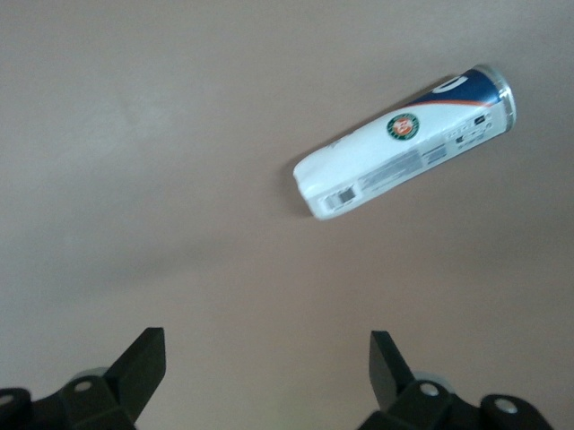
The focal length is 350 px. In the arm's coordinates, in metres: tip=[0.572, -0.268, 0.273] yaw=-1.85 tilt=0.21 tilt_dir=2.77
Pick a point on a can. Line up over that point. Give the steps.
Can: pixel (471, 107)
Spot straight below the gripper: (285, 201)
Gap right in the image ≈ 0.179 m
Gap up in the image ≈ 0.110 m
Image right, in the arm's axes = (cos(yaw), sin(yaw)) = (cos(-1.85), sin(-1.85)) = (-0.276, -0.961)
Image up, in the arm's axes = (-sin(yaw), cos(yaw)) = (0.961, -0.276)
Move = gap right · image right + gap up · image up = 0.179 · (-0.276, -0.961) + 0.110 · (0.961, -0.276) = (0.056, -0.202) m
Goal = tip + move = (0.572, -0.268) + (0.056, -0.202) = (0.628, -0.470) m
Length of the move = √(0.056² + (-0.202)²) = 0.210 m
Already lined up (within 0.02 m)? 0.210 ≥ 0.02, so no
